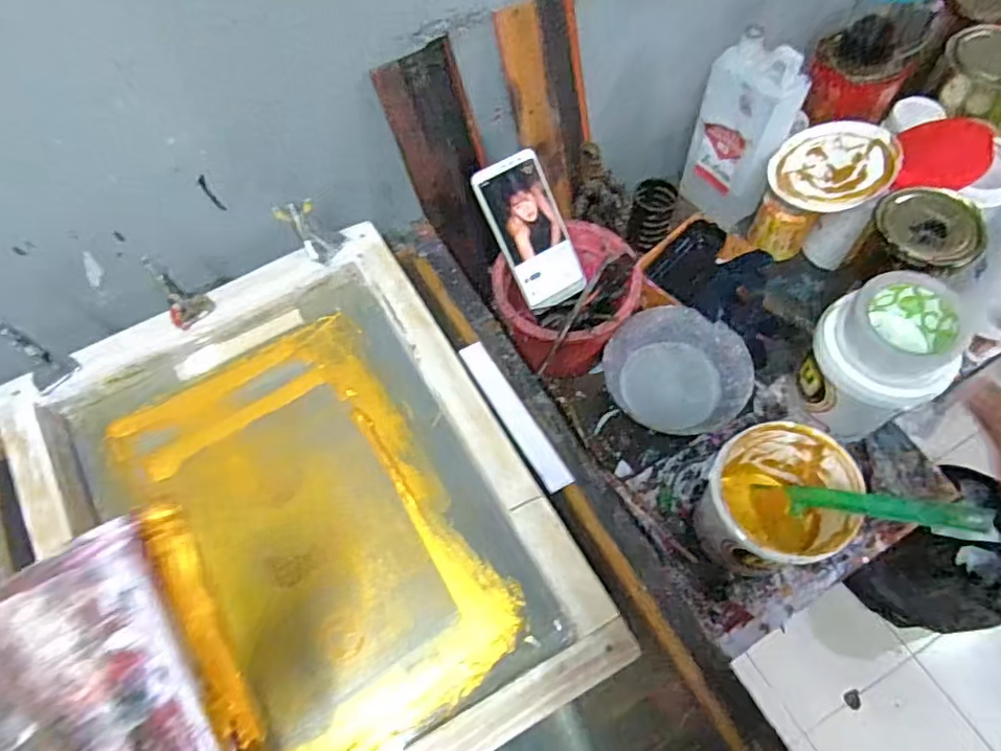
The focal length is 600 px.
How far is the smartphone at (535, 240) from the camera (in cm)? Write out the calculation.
Edge pixels: (497, 161), (562, 304)
True size across the line of sight ≈ 16.9 cm
Size in pixels = sqrt((562 - 497)^2 + (304 - 161)^2) = 157 px
Depth = focal length * true size / size in pixels = 600 * 16.9 / 157 = 64.6 cm
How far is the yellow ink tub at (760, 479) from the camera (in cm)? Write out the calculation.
Edge pixels: (694, 520), (865, 520)
True size across the line of sight ≈ 16.7 cm
Size in pixels = 865 - 694 = 171 px
Depth = focal length * true size / size in pixels = 600 * 16.7 / 171 = 58.6 cm
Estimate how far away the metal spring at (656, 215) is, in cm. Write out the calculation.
Edge pixels: (660, 178), (643, 253)
True size across the line of sight ≈ 10.0 cm
Size in pixels = sqrt((660 - 643)^2 + (253 - 178)^2) = 77 px
Depth = focal length * true size / size in pixels = 600 * 10.0 / 77 = 77.9 cm
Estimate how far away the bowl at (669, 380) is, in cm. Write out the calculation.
Edge pixels: (602, 371), (754, 371)
True size across the line of sight ≈ 17.4 cm
Size in pixels = 754 - 602 = 152 px
Depth = focal length * true size / size in pixels = 600 * 17.4 / 152 = 68.7 cm
